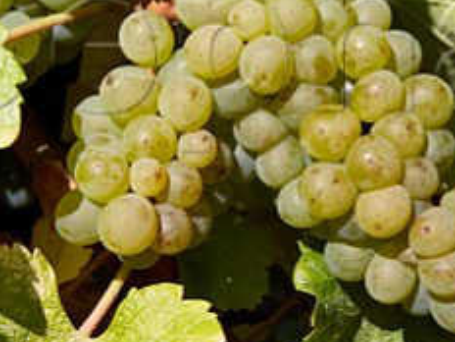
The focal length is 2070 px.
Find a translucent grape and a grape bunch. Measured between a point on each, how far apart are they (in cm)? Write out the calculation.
Translucent grape: pixel (128, 225), depth ≈ 50.4 cm
Grape bunch: pixel (293, 134), depth ≈ 51.5 cm
Difference in the image plane ≈ 4.6 cm
Depth difference = 51.5 - 50.4 = 1.1 cm
Total distance = √(difference in the image plane² + depth difference²) = √(4.6² + 1.1²) = 4.7 cm
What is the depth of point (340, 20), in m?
0.516
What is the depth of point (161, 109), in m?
0.512
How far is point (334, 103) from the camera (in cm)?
51.4
